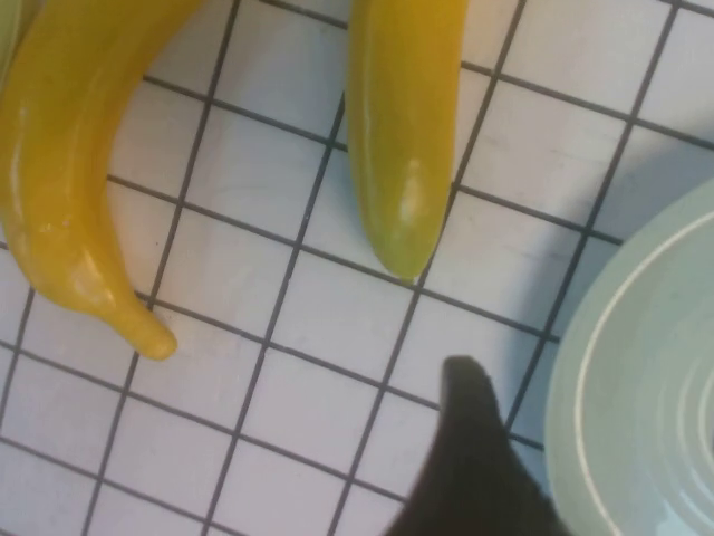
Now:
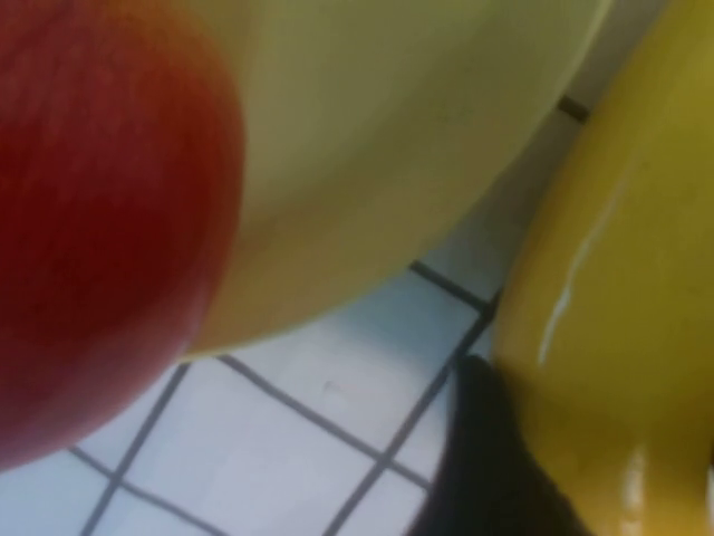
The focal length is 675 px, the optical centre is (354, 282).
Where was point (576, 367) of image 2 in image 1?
[14, 133]
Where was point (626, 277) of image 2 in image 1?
[19, 86]
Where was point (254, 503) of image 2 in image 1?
out of view
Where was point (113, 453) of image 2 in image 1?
out of view
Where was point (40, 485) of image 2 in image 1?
out of view
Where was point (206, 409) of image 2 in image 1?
out of view
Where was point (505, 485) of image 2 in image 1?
on the gripper
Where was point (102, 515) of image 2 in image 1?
out of view
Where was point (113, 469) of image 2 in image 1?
out of view
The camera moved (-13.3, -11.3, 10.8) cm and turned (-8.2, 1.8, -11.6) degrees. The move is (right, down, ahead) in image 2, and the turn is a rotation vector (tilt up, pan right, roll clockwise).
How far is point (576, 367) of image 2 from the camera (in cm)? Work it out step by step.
In image 1: (14, 133)
Lens distortion: small
Corrected for the turn = (14, 133) rotated by (8.2, -1.8, 11.6) degrees = (19, -49)
Shift in x = 19 − 576 = -557 px
Pixels from centre = 19 − 354 = -335 px
Depth = (focal length × move right − pixels from centre × move ahead) ÷ shift = (675 × (-13.3) − (-335) × 10.8) ÷ (-557) = (-8977.5 − (-3618)) ÷ (-557) = -5359.5 ÷ (-557) = 9.6 cm
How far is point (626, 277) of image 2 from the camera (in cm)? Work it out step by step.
In image 1: (19, 86)
Lens distortion: small
Corrected for the turn = (19, 86) rotated by (8.2, -1.8, 11.6) degrees = (31, -100)
Shift in x = 31 − 626 = -595 px
Pixels from centre = 31 − 354 = -323 px
Depth = (focal length × move right − pixels from centre × move ahead) ÷ shift = (675 × (-13.3) − (-323) × 10.8) ÷ (-595) = (-8977.5 − (-3488.4)) ÷ (-595) = -5489.1 ÷ (-595) = 9.2 cm
